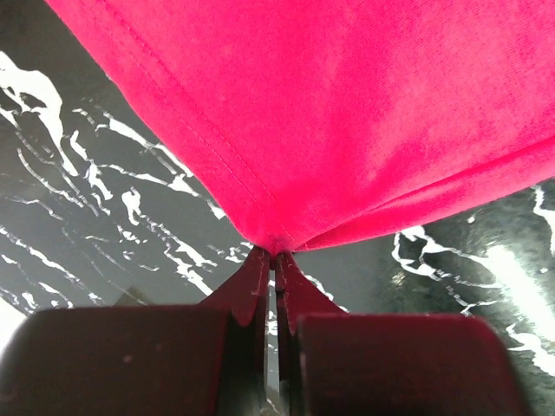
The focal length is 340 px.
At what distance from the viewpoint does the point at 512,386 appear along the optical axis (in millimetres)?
30

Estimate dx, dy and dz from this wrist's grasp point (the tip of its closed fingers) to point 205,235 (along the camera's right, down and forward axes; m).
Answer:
(-0.033, -0.008, 0.012)

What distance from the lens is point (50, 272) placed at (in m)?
0.24

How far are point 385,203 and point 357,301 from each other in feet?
0.19

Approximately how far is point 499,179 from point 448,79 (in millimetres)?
34

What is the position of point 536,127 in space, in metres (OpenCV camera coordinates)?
(0.071, -0.023, 0.092)

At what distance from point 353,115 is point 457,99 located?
0.095 feet

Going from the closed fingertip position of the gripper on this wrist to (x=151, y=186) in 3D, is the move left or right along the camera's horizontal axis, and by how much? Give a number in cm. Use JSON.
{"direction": "left", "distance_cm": 5.6}

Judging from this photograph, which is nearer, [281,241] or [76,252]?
[281,241]

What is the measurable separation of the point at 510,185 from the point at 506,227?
0.063 feet

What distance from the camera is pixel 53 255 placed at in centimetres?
22.0

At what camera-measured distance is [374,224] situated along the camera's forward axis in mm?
123

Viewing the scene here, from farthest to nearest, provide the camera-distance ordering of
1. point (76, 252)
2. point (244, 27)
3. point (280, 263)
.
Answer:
point (76, 252) → point (280, 263) → point (244, 27)

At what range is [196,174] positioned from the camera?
13.9cm

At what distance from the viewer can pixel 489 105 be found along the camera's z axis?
0.304 feet

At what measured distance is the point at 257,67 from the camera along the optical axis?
0.349ft

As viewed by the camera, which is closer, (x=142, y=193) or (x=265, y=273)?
(x=265, y=273)

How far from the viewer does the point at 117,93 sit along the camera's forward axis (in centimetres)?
12.9

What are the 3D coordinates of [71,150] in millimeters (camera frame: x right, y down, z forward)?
(-97, -28, 156)

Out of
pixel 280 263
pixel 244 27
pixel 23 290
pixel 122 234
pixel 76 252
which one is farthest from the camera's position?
pixel 23 290

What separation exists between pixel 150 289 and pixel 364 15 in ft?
0.61

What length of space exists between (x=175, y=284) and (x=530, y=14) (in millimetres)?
189

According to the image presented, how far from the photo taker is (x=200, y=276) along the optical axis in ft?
0.60

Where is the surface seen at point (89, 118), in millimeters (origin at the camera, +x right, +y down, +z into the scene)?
(-80, -39, 141)

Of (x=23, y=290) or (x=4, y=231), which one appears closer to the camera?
(x=4, y=231)

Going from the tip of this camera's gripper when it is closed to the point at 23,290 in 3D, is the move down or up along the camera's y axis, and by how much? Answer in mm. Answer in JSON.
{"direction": "down", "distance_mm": 45}

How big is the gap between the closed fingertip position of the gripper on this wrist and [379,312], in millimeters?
56
